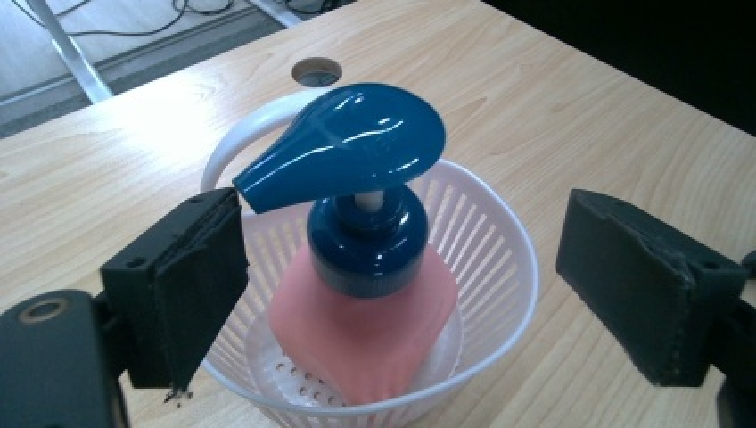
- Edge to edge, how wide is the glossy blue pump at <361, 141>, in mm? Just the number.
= 20
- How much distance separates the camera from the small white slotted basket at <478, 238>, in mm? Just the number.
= 188
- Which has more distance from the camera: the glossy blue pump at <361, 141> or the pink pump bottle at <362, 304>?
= pink pump bottle
